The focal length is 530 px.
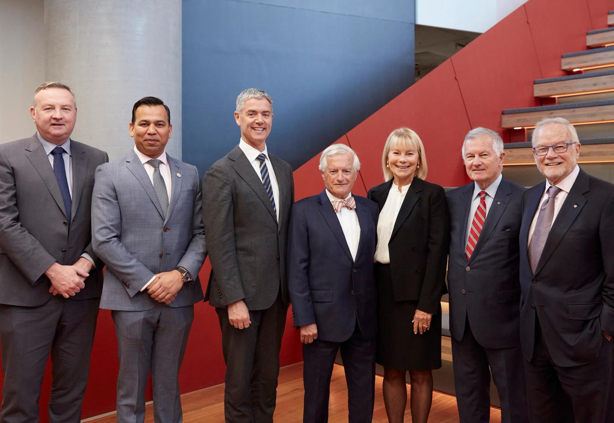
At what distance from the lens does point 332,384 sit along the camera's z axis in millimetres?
3572

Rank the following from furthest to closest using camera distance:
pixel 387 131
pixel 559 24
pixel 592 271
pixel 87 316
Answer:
pixel 559 24, pixel 387 131, pixel 87 316, pixel 592 271

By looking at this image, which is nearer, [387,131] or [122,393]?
[122,393]

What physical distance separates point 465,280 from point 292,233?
2.58 ft

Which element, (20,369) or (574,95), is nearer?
(20,369)

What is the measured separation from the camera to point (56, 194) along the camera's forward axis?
2.26 metres

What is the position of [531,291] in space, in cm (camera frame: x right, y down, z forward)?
(88, 31, 208)

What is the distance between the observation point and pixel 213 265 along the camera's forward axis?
229 cm

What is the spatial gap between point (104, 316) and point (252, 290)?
112cm

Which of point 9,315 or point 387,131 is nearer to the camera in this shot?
point 9,315

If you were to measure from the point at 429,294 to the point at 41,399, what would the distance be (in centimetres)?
206

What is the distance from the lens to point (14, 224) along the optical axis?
7.12ft

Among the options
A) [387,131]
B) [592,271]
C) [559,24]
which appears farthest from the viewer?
[559,24]

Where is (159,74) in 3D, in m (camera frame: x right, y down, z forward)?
(-1.04, -0.96, 3.74)

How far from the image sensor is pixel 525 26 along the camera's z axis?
5328mm

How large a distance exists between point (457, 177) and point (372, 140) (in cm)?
104

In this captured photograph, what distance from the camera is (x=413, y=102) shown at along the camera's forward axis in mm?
4488

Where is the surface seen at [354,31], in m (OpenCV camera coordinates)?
(0.49, -1.86, 5.49)

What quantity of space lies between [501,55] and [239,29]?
2.51 meters

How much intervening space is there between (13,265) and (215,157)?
8.27ft

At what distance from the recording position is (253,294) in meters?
2.32

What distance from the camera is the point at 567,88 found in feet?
16.5

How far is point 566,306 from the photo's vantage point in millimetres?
1982
